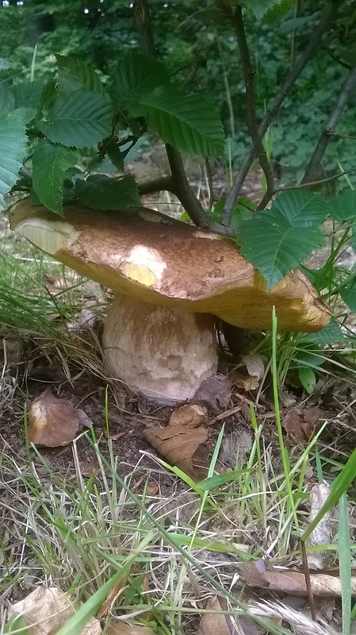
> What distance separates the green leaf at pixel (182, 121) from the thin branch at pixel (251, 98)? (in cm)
7.3 centimeters
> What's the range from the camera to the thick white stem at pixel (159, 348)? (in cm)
45.5 centimeters
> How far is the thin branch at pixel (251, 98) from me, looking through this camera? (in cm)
41.6 centimeters
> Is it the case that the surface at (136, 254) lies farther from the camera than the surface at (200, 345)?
No
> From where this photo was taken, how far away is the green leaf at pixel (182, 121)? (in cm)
36.7 centimeters
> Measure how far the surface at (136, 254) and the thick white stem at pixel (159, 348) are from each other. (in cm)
11.0 centimeters
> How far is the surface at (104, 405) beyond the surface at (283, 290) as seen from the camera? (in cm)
6.7 centimeters
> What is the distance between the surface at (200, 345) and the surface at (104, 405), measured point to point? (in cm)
8.1 centimeters
